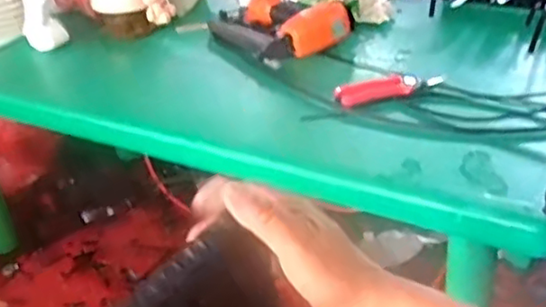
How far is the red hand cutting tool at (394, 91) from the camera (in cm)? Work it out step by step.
Opposite edges: (335, 99), (442, 77)
Actual size across the line of sight ≈ 14.7 cm
Size in pixels = √((442 − 335)² + (99 − 77)²) = 109 px
Focal length ≈ 660 px
Depth = focal length × actual size / size in pixels = 660 × 14.7 / 109 = 89.0 cm
